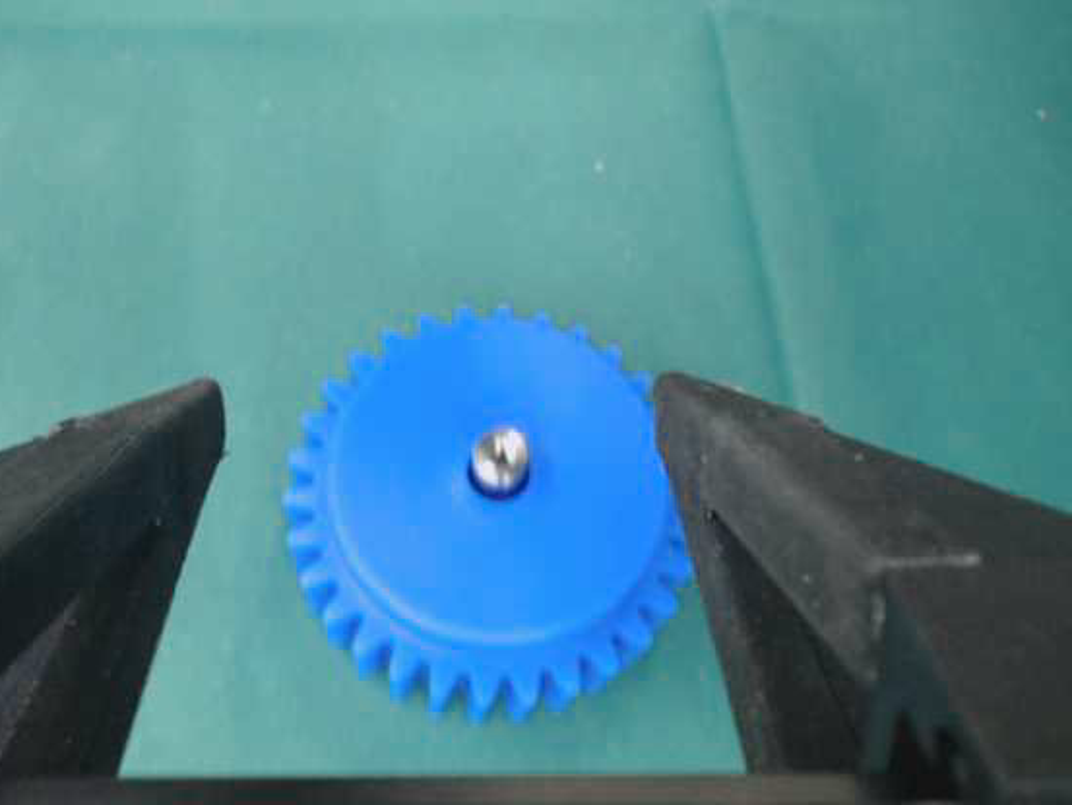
How far into the scene is the shaft, counting from the camera? A rough figure will do. -> 0.27 m
